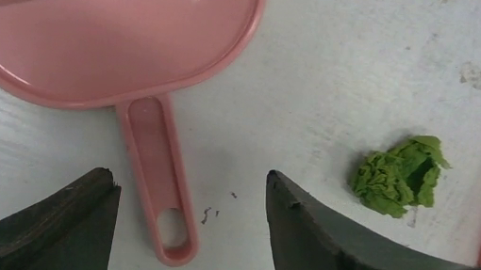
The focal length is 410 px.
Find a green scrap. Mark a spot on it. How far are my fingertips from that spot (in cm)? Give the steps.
Where the fingertips would meet: pixel (188, 176), depth ≈ 14.9 cm
Green scrap: pixel (402, 174), depth ≈ 19.8 cm
Forward = object depth - fingertip depth = 19.8 - 14.9 = 4.9 cm
Right of the fingertips ≈ 10.2 cm
Down from the fingertips ≈ 0.5 cm
Straight-line distance = √(forward² + right² + down²) = √(4.9² + 10.2² + 0.5²) = 11.3 cm
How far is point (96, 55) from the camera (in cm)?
16.2
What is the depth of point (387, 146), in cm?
20.6
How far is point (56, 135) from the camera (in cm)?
16.6
